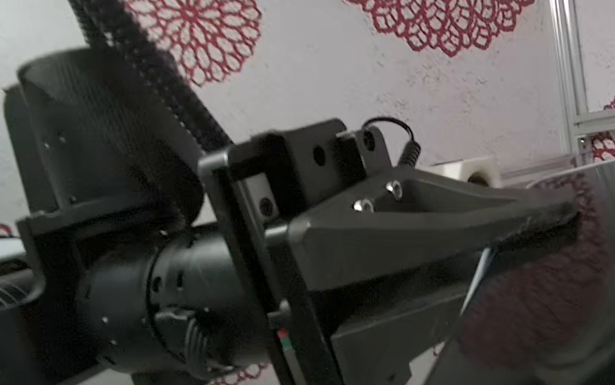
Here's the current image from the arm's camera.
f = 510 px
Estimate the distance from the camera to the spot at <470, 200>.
Somewhere near 15.7cm.
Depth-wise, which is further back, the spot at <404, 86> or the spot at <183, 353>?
The spot at <404, 86> is farther.
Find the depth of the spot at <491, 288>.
The spot at <491, 288> sits about 11.1cm away.
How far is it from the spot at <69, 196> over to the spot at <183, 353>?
7.2cm
